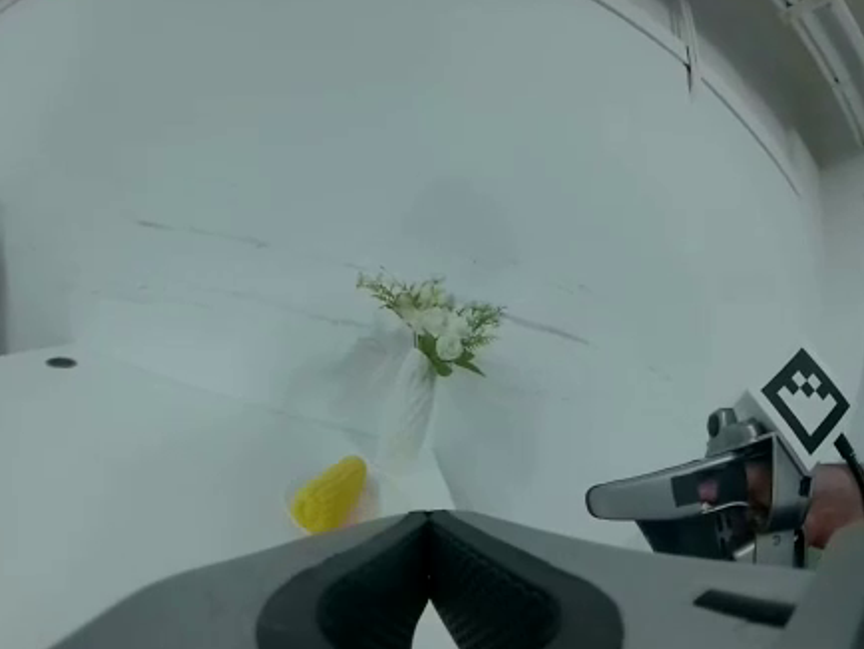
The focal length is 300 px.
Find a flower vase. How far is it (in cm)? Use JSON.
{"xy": [407, 409], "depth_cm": 45.8}
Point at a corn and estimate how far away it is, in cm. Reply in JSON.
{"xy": [323, 504], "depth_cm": 29.1}
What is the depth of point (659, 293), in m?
0.663
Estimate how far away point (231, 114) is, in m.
0.460
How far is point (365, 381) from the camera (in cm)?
59.8
